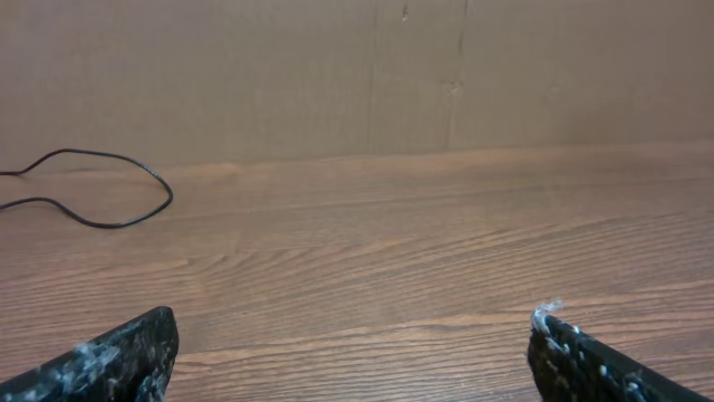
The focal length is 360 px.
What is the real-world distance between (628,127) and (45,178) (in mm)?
1037

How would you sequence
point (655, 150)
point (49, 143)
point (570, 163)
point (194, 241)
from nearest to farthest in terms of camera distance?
point (194, 241) < point (49, 143) < point (570, 163) < point (655, 150)

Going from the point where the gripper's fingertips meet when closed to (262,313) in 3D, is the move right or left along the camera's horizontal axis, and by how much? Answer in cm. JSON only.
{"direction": "left", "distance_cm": 8.3}

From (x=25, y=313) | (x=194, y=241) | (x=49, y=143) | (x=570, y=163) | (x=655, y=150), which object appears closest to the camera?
(x=25, y=313)

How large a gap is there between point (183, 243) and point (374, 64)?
0.38 m

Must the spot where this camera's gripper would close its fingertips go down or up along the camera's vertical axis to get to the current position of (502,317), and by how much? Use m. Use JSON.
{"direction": "down", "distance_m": 0.069}

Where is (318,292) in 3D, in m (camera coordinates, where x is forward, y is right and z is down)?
(0.344, -0.037, 0.085)

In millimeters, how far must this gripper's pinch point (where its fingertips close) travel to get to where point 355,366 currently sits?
203

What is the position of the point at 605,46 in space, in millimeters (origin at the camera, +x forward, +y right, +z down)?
(629, 434, -273)

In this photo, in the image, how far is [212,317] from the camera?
1.033ft

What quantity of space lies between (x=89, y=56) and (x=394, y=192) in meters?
0.47

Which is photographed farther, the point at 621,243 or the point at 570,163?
the point at 570,163

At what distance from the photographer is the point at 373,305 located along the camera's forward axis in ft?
1.09

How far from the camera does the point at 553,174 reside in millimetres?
585

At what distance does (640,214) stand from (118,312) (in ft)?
2.02

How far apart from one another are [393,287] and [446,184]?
243mm

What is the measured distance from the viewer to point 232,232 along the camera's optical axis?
42.7 cm

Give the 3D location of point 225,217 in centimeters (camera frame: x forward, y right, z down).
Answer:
(45.6, -16.7, 1.9)

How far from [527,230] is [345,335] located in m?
0.27

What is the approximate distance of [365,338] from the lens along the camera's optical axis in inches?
11.76

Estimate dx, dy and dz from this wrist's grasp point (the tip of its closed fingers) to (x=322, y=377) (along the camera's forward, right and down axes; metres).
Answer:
(0.172, -0.025, 0.096)

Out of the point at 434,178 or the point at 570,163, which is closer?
the point at 434,178

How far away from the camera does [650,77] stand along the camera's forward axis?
2.212 feet

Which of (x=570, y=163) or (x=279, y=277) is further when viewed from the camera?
(x=570, y=163)

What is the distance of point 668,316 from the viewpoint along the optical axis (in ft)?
1.06

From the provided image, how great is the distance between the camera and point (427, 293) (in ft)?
1.13

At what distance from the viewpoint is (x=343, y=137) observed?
62.0 centimetres
